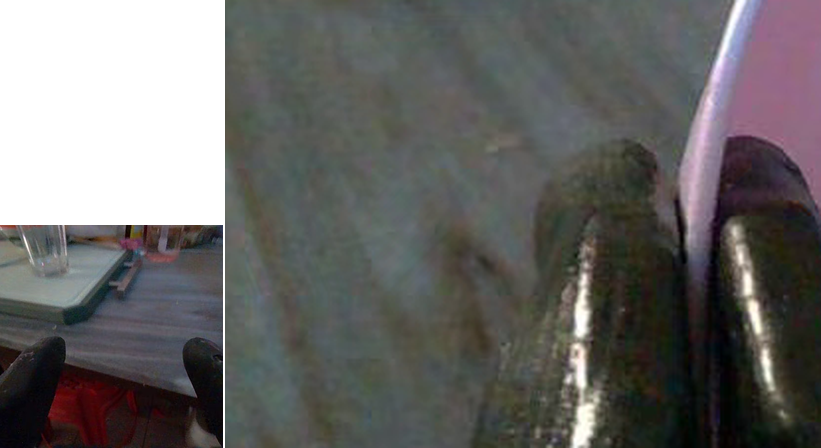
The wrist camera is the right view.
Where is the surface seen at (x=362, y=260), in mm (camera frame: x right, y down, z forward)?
(-30, 7, 162)

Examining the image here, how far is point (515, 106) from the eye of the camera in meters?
0.190

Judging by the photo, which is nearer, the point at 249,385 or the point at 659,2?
the point at 249,385

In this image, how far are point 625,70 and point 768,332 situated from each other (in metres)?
0.150

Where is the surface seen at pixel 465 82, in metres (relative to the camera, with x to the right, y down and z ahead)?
(-0.014, -0.034, 0.193)

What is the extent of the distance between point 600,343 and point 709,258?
1.4 centimetres

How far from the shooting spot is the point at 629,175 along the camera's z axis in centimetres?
7.7

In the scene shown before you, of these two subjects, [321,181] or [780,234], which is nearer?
[780,234]

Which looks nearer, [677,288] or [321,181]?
[677,288]

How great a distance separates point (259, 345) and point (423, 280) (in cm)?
3.0

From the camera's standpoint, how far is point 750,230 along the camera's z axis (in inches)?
2.61

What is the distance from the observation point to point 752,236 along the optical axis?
0.217 feet

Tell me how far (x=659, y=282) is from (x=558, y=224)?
12 millimetres

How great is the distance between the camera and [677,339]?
0.208ft

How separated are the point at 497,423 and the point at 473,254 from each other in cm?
10.2

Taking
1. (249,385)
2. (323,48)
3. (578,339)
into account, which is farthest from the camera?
(323,48)

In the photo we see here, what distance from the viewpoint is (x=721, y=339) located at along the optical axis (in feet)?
0.205

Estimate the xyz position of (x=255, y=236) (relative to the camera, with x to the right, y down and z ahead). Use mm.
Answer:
(-51, 2, 163)

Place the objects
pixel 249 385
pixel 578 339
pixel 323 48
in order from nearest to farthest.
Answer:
pixel 578 339
pixel 249 385
pixel 323 48

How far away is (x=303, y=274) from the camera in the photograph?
0.159 m

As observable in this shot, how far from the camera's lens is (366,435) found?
0.466 feet

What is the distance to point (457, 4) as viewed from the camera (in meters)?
0.209
